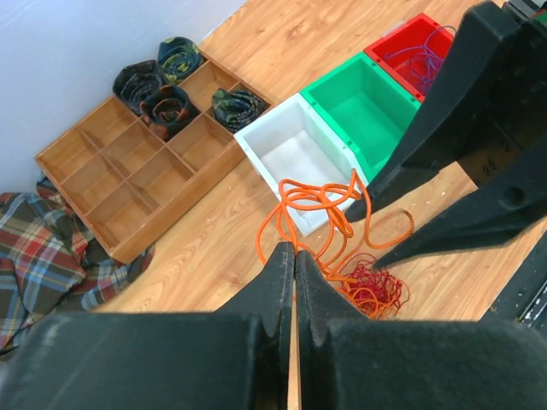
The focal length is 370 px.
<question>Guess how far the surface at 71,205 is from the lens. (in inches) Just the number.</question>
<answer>23.5</answer>
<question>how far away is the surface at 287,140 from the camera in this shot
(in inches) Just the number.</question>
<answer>24.6</answer>
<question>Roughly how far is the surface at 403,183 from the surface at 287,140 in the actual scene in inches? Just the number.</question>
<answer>17.4</answer>
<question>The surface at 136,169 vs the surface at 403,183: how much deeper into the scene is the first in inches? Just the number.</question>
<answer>16.0</answer>
